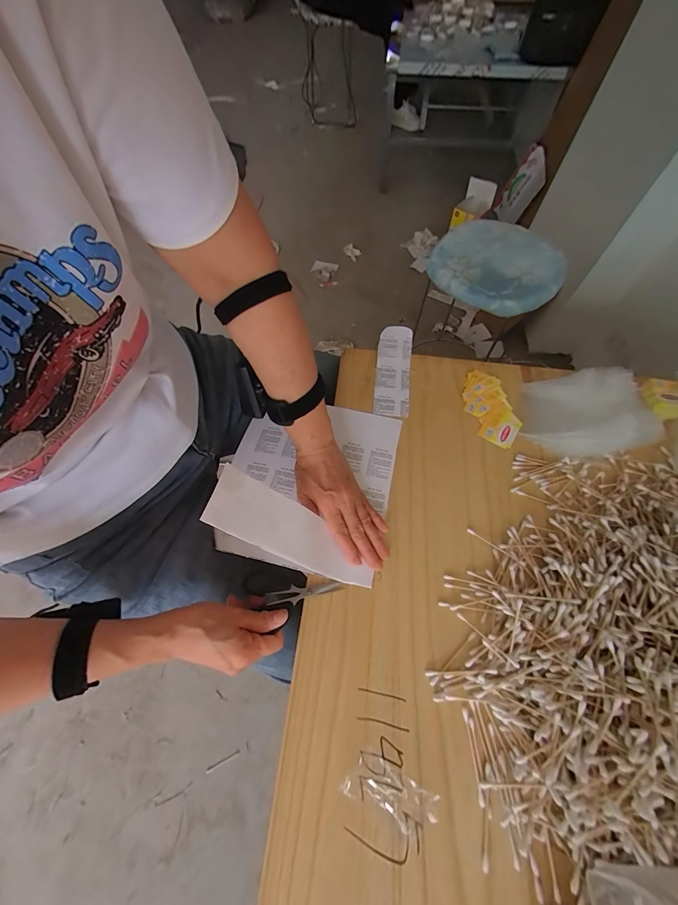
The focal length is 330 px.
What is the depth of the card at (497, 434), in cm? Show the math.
Edge pixels: (481, 424), (514, 440)
True size ≈ 5.3 cm
Size in pixels = √((514 − 481)² + (440 − 424)²) = 37 px
Depth = focal length × true size / size in pixels = 330 × 5.3 / 37 = 47.3 cm
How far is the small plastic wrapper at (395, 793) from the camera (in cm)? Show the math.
Edge pixels: (353, 769), (435, 823)
True size ≈ 8.9 cm
Size in pixels = √((435 − 353)² + (823 − 769)²) = 98 px
Depth = focal length × true size / size in pixels = 330 × 8.9 / 98 = 30.0 cm
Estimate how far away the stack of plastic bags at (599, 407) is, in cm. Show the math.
Edge pixels: (521, 432), (644, 401)
True size ≈ 17.9 cm
Size in pixels = √((644 − 521)² + (432 − 401)²) = 127 px
Depth = focal length × true size / size in pixels = 330 × 17.9 / 127 = 46.5 cm
